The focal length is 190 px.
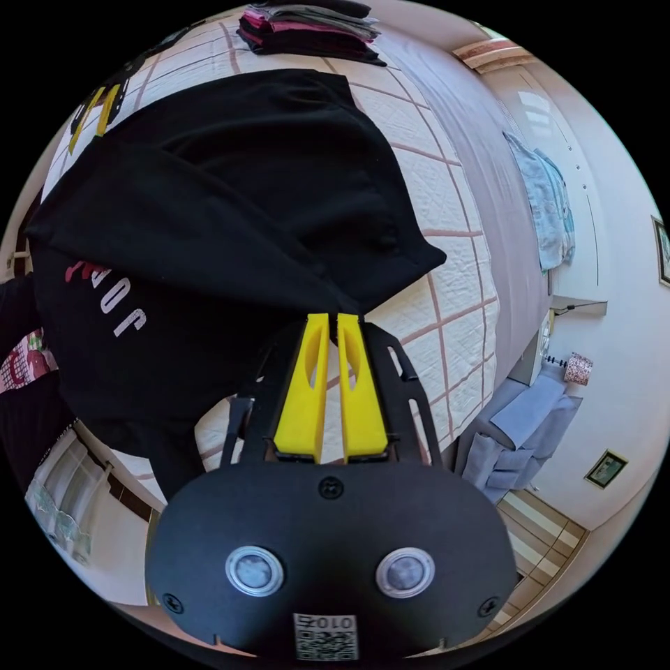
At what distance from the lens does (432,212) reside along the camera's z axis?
284mm

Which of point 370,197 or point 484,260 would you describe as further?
point 484,260

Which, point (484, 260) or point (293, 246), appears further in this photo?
point (484, 260)

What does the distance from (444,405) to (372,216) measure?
1.427ft

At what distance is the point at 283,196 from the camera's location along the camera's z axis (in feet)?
0.626

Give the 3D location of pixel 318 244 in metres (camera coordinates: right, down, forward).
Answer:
(-0.018, -0.117, 0.221)

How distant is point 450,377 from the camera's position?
1.313ft

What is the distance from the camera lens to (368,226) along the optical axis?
0.230 meters

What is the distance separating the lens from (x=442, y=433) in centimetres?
45.6

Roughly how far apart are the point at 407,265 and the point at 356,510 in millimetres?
282

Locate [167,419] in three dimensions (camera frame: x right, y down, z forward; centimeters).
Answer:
(-20.0, 9.3, 17.3)

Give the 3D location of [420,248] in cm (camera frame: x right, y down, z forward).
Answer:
(13.2, -14.1, 26.0)

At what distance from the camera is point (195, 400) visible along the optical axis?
19.3 centimetres

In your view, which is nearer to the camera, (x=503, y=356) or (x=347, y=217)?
(x=347, y=217)

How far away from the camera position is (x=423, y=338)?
0.336 m

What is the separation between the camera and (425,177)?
0.862ft

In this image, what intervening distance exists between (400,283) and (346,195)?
0.452ft

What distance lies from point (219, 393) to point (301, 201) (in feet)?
0.824

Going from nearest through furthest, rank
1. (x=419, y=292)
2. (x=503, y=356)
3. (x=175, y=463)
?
(x=175, y=463) → (x=419, y=292) → (x=503, y=356)

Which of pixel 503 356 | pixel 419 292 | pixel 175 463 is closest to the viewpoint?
pixel 175 463

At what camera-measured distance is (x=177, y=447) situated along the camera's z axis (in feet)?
0.570

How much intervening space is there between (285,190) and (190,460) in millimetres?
356

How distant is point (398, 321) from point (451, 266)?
175mm
